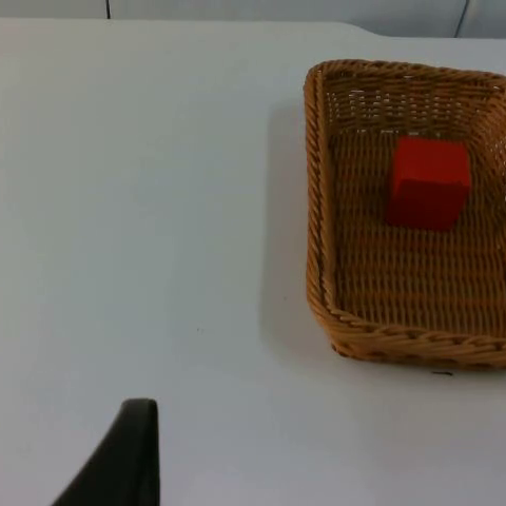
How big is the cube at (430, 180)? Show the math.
Physical span: about 6.8 cm
Endpoints: (424, 228), (436, 139)
Span in the image = sqrt((436 - 424)^2 + (228 - 139)^2) = 90 px
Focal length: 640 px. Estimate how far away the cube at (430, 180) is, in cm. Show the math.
Depth = focal length * physical span / span in the image = 640 * 6.8 / 90 = 48.4 cm
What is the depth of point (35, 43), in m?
0.714
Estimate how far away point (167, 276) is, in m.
0.503
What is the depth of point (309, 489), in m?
0.397
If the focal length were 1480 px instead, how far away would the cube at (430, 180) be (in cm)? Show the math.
Depth = focal length * physical span / span in the image = 1480 * 6.8 / 90 = 111.8 cm
